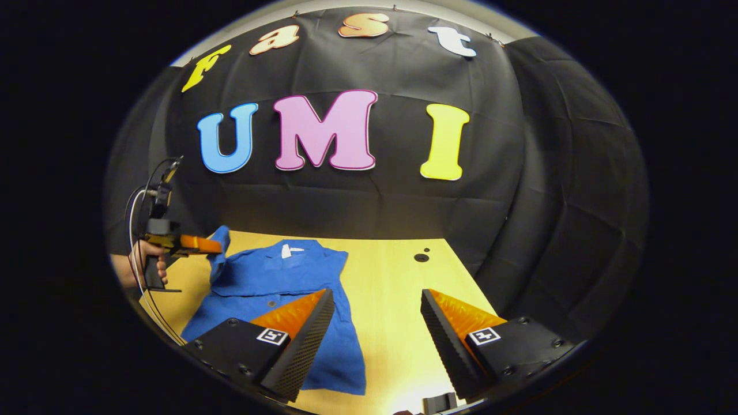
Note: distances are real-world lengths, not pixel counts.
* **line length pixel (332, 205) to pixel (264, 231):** 387 mm
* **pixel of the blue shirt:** (277, 276)
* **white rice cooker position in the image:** can't see any white rice cooker
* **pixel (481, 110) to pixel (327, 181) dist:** 716 mm
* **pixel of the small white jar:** not found
